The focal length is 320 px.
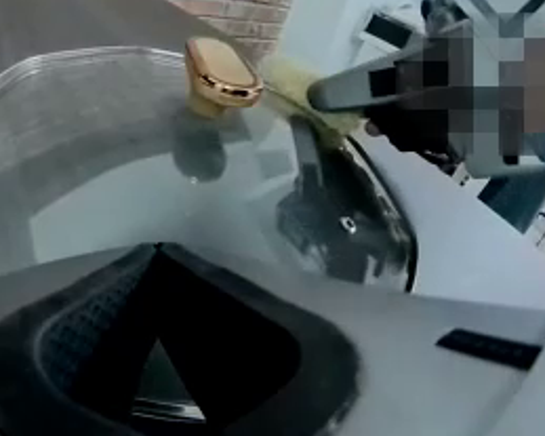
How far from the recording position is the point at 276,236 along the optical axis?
18.7 centimetres

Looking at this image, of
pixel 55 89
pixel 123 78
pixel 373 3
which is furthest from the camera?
pixel 373 3

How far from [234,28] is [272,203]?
32.44 inches

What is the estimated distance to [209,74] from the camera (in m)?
0.14

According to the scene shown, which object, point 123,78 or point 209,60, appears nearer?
point 209,60

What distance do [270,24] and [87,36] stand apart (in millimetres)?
817

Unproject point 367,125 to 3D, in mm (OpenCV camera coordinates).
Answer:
(85, -75, 283)

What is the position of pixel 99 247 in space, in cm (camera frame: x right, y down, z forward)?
(-7.9, 1.9, 14.3)

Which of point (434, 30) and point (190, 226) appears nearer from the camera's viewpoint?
point (190, 226)

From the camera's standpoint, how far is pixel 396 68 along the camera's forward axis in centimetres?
21.3

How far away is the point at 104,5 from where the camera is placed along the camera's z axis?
1.160 feet

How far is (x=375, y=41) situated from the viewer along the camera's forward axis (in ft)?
3.17

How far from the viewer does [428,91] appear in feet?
0.71

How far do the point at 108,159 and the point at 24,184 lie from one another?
2.08 inches

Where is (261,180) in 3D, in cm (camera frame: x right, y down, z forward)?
(-0.6, -2.4, 21.3)

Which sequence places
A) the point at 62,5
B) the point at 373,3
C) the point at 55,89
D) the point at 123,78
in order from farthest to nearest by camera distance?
the point at 373,3 → the point at 62,5 → the point at 123,78 → the point at 55,89

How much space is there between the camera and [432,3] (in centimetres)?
21.3

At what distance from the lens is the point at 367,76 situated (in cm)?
22.4

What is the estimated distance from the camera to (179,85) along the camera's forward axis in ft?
0.87

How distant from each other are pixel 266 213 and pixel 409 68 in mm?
140

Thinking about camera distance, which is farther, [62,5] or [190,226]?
[62,5]

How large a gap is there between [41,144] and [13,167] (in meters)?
0.03

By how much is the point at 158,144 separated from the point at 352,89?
5.85 inches
